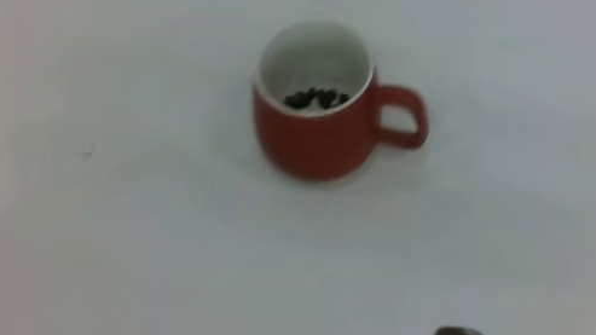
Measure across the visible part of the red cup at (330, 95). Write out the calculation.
Actual size ≈ 10.8 cm
Opposite edges: (303, 23), (358, 166)
Size in the image = sqrt((358 - 303)^2 + (166 - 23)^2) = 153 px
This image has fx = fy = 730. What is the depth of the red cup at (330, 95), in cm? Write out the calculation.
Depth = focal length * actual size / size in the image = 730 * 10.8 / 153 = 51.5 cm
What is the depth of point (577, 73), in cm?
57.1
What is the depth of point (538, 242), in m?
0.506
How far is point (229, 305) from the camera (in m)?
0.495
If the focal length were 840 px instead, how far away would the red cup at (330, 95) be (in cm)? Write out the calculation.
Depth = focal length * actual size / size in the image = 840 * 10.8 / 153 = 59.3 cm
